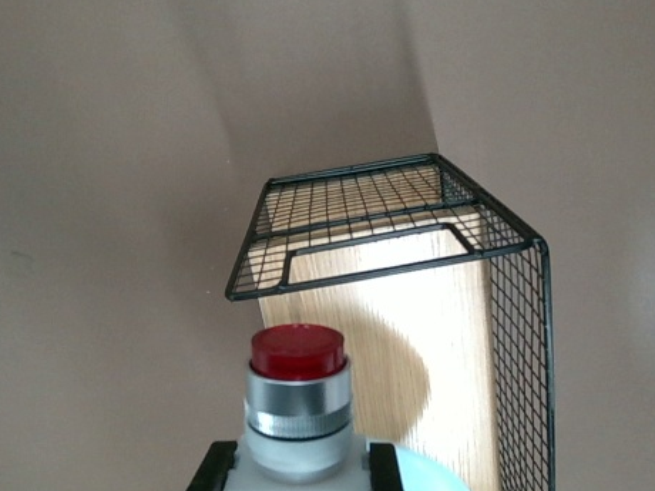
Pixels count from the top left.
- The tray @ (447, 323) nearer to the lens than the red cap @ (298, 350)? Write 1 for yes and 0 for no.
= 0
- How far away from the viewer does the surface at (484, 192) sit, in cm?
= 35.5
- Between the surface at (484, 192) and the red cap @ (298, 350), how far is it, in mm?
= 252
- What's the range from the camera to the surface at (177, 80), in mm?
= 473
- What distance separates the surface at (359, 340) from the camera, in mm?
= 373
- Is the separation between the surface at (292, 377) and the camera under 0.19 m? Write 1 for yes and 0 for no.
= 1
